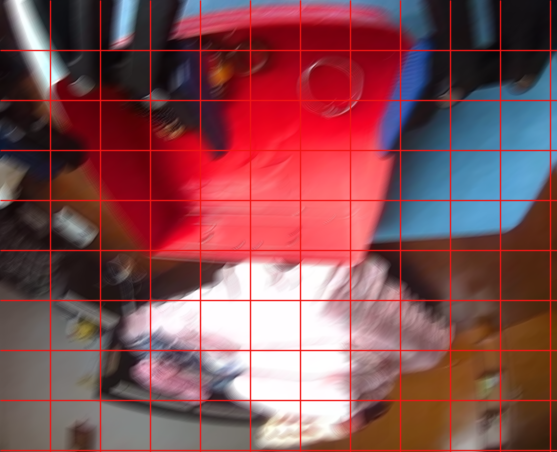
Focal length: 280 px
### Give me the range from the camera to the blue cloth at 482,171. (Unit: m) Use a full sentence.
The z-distance from the camera to the blue cloth at 482,171 is 0.23 meters.

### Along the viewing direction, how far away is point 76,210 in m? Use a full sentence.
The camera depth at point 76,210 is 1.30 meters.

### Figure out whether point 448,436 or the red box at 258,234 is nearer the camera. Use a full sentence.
From the camera's viewpoint, the closer of the red box at 258,234 and point 448,436 is the red box at 258,234.

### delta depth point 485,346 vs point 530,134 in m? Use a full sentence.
The front-to-back separation from point 530,134 back to point 485,346 is 2.10 meters.

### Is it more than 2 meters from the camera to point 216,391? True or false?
true

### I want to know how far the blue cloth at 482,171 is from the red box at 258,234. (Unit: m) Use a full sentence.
A straight line from the blue cloth at 482,171 to the red box at 258,234 would be 0.26 meters long.

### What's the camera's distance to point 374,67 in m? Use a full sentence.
From where the picture was taken, point 374,67 is about 0.18 meters away.

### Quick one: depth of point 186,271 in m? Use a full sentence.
The distance between the camera and point 186,271 comes out to 1.48 meters.

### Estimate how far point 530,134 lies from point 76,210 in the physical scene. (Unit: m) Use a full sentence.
In the real scene, point 76,210 and point 530,134 are separated by 1.83 meters, point to point.

